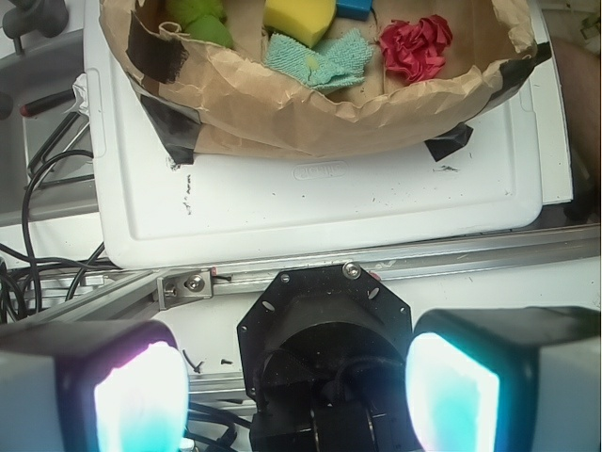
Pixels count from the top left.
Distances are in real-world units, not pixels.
(1) Please estimate how far the spot at pixel (x=382, y=50) lies from the spot at pixel (x=200, y=17). Tell me briefly.
Solution: About 5.2 inches, straight-line.
(2) How much distance separates the camera from the spot at pixel (x=431, y=25)? Tell me briefly.
Solution: Depth: 8.2 inches.
(3) Quick one: depth of the spot at pixel (x=335, y=28)? Tell me briefly.
Solution: Looks like 8.9 inches.
(4) Estimate how far the spot at pixel (x=345, y=36) lies from the spot at pixel (x=324, y=51) in the physical scene. Tell me briefly.
Solution: 0.7 inches or so.
(5) Quick check: how far is the spot at pixel (x=200, y=386) from the spot at pixel (x=335, y=28)? Tell me briefly.
Solution: Looks like 12.3 inches.
(6) Find the depth of the spot at pixel (x=345, y=36). Tell me briefly.
Solution: Close to 8.6 inches.
